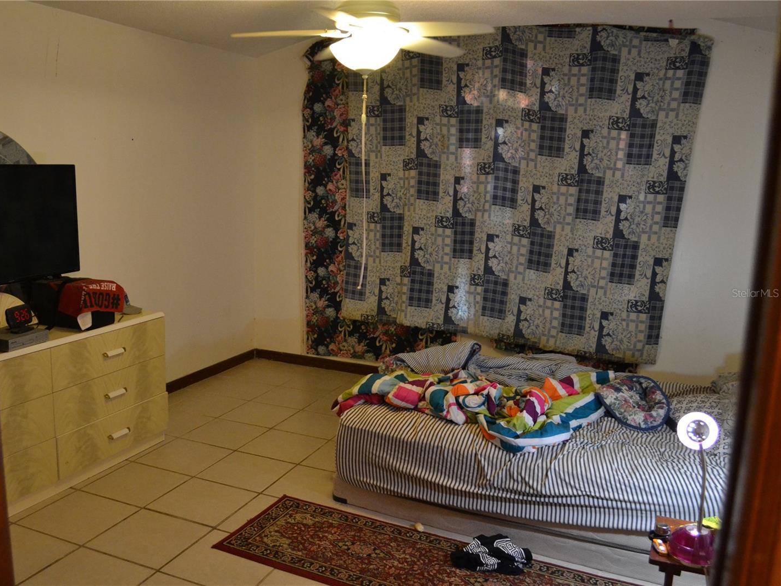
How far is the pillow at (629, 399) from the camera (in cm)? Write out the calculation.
Endpoints: (600, 401), (669, 401)
Actual size ≈ 29.7 cm
Apparent size = 669 - 600 = 69 px
Focal length ≈ 660 px
Distance from the camera = focal length * actual size / apparent size = 660 * 29.7 / 69 = 284.1 cm
